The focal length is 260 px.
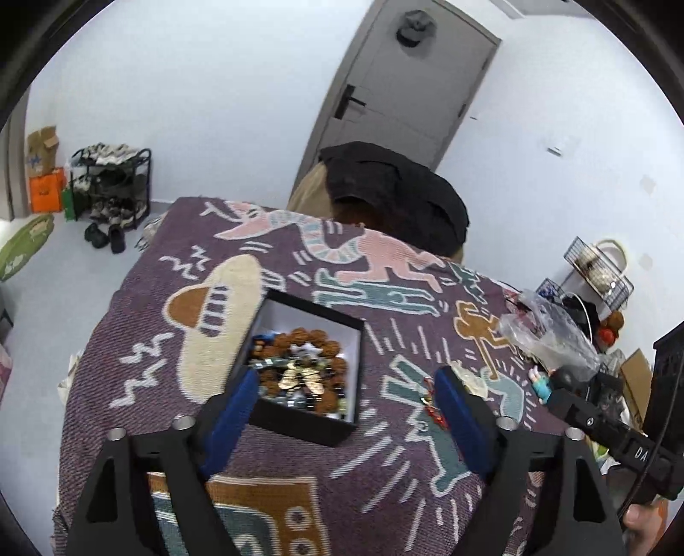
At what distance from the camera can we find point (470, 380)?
1.032 ft

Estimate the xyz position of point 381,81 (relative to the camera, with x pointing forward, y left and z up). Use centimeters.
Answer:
(117.7, -22.4, 129.2)

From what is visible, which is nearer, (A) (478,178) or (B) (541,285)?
(B) (541,285)

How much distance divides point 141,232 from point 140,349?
1.626m

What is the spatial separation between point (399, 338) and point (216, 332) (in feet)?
0.775

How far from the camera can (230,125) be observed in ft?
4.019

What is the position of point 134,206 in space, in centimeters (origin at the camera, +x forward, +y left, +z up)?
(120.0, 132.9, 57.4)

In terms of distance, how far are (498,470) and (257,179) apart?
70.51 inches

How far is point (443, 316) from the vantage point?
0.440 meters

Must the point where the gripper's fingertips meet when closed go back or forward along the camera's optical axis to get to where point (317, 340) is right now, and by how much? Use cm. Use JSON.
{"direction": "forward", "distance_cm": 11.9}

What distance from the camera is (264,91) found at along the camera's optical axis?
44.28 inches

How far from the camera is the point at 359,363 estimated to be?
238mm

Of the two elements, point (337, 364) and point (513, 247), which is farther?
point (513, 247)

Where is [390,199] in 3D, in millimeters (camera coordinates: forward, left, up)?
(669, -126, 262)

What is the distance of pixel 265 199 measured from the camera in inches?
64.67

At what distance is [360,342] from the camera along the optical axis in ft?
0.848

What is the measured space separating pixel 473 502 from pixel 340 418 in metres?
0.191

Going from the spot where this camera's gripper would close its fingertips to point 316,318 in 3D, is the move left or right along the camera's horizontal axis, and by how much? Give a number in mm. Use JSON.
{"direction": "left", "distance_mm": 28}

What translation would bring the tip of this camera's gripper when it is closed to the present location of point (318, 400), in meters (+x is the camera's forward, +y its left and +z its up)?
(0.099, 0.023, -0.060)

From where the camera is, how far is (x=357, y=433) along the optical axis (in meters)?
0.233

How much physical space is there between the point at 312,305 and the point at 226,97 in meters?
1.579

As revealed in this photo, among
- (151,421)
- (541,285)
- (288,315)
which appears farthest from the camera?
(541,285)

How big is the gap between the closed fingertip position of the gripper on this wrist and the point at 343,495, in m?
0.145

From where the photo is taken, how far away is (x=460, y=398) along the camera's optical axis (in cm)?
8.6

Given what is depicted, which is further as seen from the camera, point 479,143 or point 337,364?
point 479,143

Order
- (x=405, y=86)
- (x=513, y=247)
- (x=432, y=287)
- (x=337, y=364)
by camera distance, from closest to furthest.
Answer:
1. (x=337, y=364)
2. (x=432, y=287)
3. (x=513, y=247)
4. (x=405, y=86)

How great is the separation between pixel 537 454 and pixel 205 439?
0.102 meters
